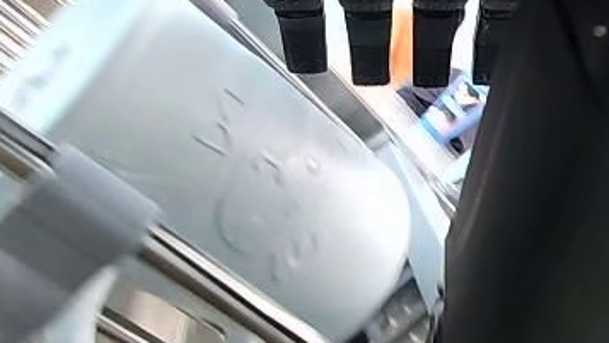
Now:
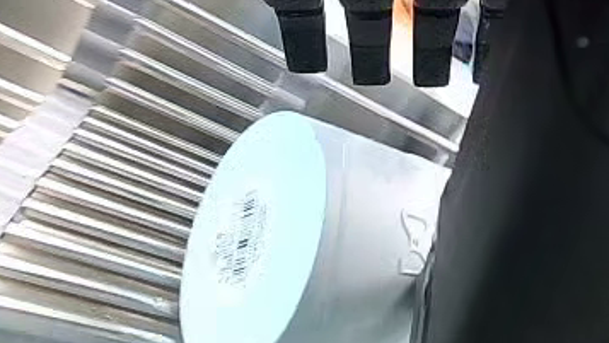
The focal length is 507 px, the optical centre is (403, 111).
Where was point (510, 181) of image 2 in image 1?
on the gripper
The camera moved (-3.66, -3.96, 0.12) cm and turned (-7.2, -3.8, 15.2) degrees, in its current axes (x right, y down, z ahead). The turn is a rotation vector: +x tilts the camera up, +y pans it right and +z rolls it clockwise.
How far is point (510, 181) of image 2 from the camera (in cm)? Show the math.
Match in image 1: it moves with the camera, so can't triangulate
Estimated depth ≈ 6.3 cm
